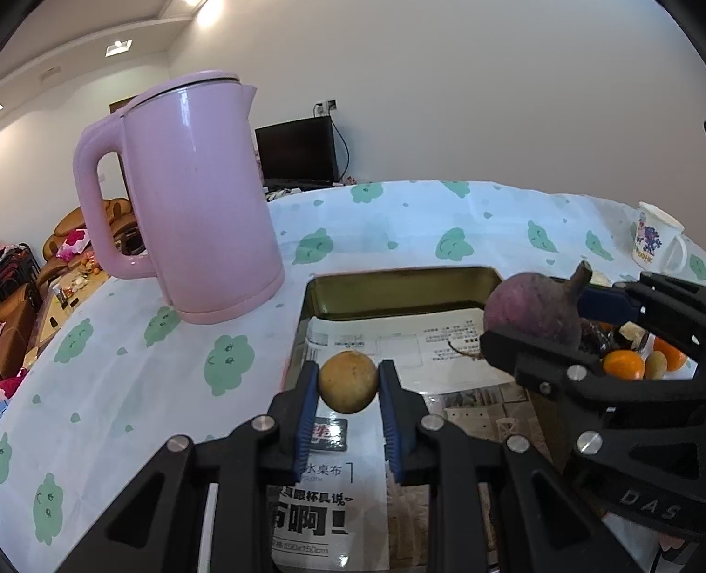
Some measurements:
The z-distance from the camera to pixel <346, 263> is 33 cm.
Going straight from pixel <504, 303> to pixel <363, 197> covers 30 cm.
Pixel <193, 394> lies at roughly 18 cm from the camera.
